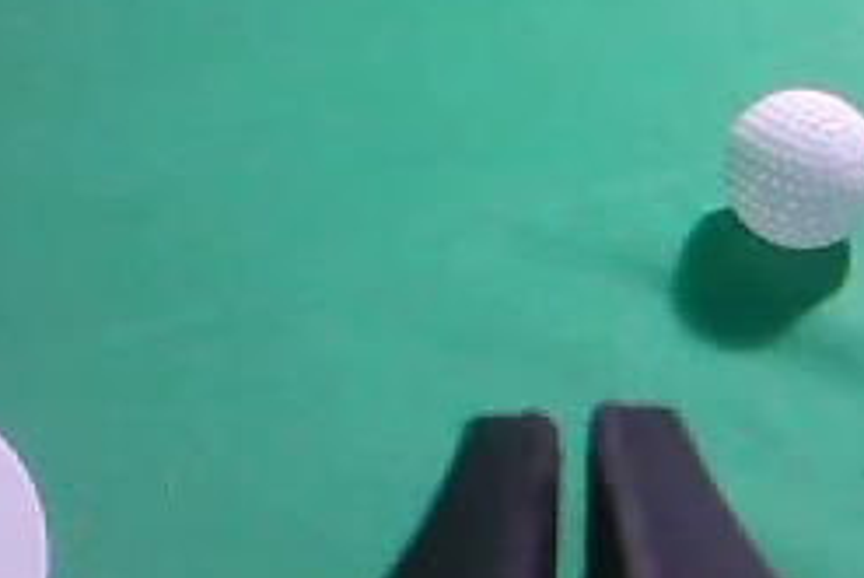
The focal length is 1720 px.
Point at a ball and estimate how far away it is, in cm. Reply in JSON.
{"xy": [802, 145], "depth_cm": 41.8}
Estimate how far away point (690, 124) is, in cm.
47.8
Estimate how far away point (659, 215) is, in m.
0.452
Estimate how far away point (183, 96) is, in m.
0.494
